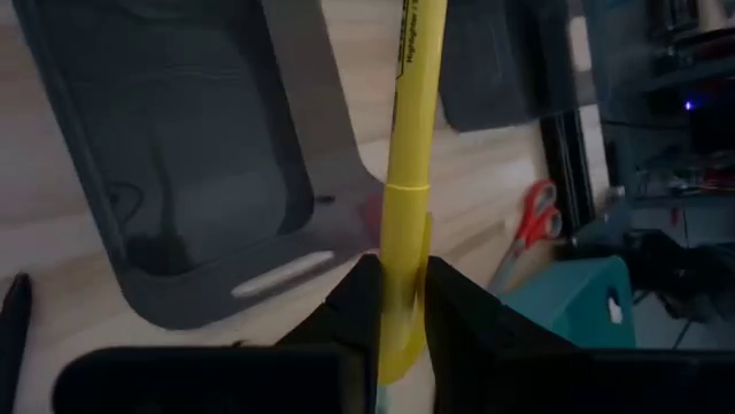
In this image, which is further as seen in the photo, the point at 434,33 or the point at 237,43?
the point at 237,43

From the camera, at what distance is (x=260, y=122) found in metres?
0.247

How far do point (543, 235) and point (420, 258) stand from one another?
41.4cm

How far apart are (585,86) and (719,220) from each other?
3.773 meters

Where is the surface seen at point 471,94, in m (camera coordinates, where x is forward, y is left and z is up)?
(0.338, -0.092, 0.105)

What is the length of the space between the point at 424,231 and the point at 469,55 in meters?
0.277

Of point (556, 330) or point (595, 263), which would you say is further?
point (556, 330)

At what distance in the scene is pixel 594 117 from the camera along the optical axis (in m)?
0.563

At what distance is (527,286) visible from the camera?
42.1 cm

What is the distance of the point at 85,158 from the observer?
19.1cm

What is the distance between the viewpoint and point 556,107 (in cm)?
43.8

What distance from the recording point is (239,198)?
239 millimetres

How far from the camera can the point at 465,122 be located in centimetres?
35.6

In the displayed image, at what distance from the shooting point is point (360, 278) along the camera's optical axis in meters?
0.086

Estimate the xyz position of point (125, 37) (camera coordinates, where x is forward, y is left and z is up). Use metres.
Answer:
(0.202, 0.134, 0.095)

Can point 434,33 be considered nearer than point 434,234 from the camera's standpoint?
Yes

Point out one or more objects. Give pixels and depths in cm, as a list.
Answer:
- dark bin (286, 137): 25.8 cm
